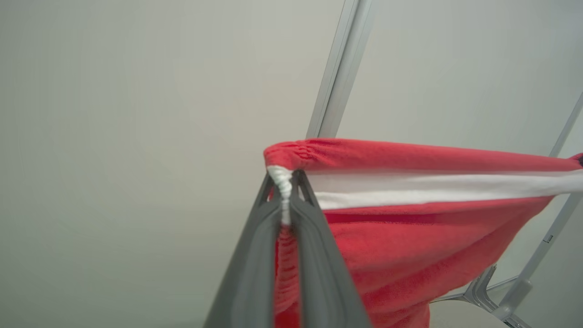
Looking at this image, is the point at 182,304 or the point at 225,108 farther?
the point at 182,304

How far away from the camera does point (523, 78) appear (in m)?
0.559

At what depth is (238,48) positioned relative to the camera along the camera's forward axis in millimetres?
351

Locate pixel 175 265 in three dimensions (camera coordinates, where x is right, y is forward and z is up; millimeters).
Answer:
(-231, 442, -213)

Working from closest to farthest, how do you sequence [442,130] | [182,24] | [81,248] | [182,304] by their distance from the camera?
[182,24]
[81,248]
[182,304]
[442,130]

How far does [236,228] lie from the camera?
1.503ft

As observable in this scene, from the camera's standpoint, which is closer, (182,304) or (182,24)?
(182,24)

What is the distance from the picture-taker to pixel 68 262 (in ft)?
1.225

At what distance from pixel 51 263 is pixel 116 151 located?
244mm

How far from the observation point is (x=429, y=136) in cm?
54.5

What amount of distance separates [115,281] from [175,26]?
46.9 centimetres

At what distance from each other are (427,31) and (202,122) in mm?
475

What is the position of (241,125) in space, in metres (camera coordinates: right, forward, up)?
(-0.086, 0.391, 0.060)

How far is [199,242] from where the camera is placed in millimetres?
442

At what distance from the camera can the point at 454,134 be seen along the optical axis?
0.571m

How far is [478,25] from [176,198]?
0.726 metres

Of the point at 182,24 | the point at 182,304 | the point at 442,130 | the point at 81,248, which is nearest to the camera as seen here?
the point at 182,24

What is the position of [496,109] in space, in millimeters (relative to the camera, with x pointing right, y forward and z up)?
(549, 572, 133)

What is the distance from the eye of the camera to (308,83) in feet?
1.333

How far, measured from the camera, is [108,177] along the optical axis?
35.0 cm

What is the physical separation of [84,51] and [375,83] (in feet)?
1.567

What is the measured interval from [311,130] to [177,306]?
1.566ft

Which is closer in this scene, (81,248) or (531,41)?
(81,248)
